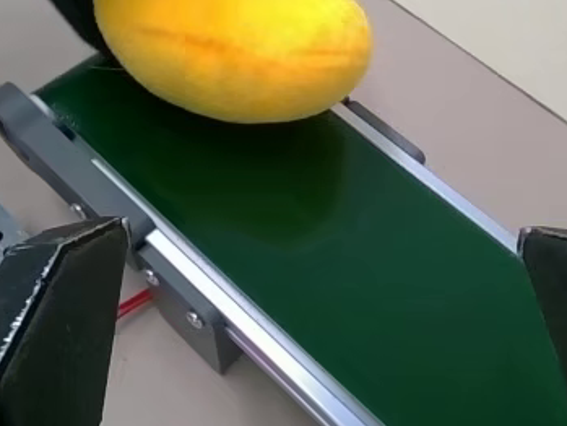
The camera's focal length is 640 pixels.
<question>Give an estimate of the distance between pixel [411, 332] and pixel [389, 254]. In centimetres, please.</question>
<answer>2.9 cm.</answer>
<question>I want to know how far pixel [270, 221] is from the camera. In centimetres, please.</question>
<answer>23.2 cm.</answer>
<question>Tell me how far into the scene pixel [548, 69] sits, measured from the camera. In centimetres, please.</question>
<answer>37.1 cm.</answer>
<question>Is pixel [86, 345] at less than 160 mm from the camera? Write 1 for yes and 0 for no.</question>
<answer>1</answer>
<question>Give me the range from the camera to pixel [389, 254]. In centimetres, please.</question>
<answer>22.9 cm.</answer>
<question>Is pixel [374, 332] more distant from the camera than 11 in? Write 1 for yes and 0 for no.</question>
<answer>0</answer>
